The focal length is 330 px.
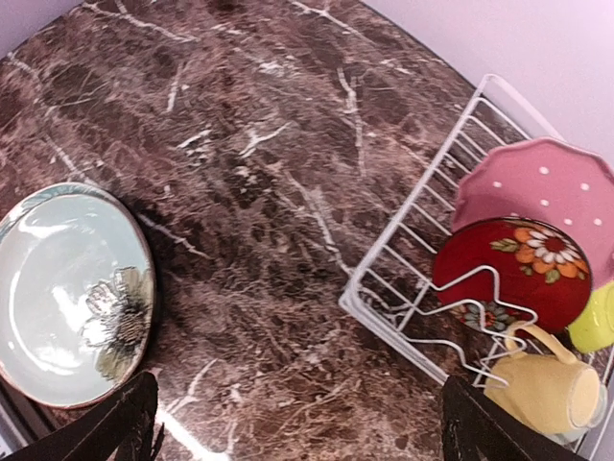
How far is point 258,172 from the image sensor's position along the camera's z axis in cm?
34.4

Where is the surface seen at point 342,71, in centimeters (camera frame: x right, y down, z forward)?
(6.0, -21.6, 40.6)

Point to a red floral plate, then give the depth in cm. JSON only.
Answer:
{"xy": [513, 274], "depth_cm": 25.2}

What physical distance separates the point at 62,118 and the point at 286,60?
30.7 cm

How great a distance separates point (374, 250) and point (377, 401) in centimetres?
15.1

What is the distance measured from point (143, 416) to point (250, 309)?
0.219 m

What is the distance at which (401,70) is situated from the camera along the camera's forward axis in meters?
0.424

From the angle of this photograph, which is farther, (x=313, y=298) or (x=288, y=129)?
(x=288, y=129)

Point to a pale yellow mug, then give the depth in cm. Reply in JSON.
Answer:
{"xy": [547, 389], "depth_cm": 20.3}

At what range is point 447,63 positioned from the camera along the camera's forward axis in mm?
455

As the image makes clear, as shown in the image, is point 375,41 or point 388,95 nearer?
point 388,95

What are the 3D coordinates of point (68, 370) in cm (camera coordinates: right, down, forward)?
(-20.8, 12.5, 23.0)

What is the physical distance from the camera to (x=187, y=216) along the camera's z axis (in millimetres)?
319

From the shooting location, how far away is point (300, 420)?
0.901ft

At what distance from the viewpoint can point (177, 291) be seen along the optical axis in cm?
29.5

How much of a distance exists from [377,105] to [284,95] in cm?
12.0

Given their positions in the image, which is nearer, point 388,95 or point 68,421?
point 68,421

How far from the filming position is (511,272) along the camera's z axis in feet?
0.825

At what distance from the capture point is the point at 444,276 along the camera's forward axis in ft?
0.954

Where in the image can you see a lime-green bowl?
[595,322]
